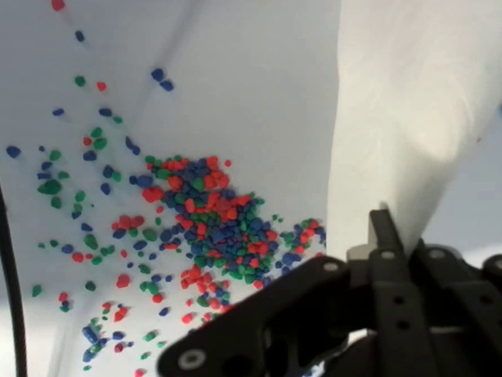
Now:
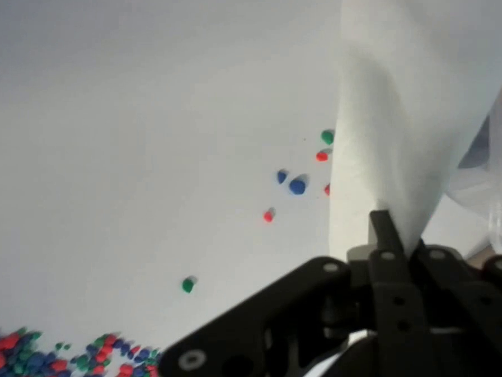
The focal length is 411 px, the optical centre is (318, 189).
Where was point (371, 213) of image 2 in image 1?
moved
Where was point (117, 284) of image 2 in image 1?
[329, 172]
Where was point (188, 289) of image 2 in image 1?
hidden
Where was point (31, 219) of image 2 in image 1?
[278, 96]
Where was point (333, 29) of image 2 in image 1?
out of view
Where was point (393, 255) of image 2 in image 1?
on the gripper
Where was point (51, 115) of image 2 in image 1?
[310, 9]
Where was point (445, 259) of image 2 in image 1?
on the gripper
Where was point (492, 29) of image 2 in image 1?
out of view
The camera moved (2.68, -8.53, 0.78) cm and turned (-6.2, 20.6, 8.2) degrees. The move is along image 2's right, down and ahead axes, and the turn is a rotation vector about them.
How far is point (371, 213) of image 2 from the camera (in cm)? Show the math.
In image 1: it moved, so can't triangulate
Depth ~ 16.4 cm
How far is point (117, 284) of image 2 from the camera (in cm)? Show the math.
In image 1: (329, 172)
Lens distortion: small
With the camera's turn undone = (329, 172) rotated by (6.2, -20.6, -8.2) degrees = (169, 134)
Parallax in y = 134 - 284 = -150 px
Pixels from centre = 134 - 189 = -55 px
Depth = (focal length * move down - pixels from centre * move ahead) / parallax = (411 * (-8.53) - (-55) * 0.78) / (-150) = (-3505.83 - (-42.9)) / (-150) = -3462.93 / (-150) = 23.1 cm
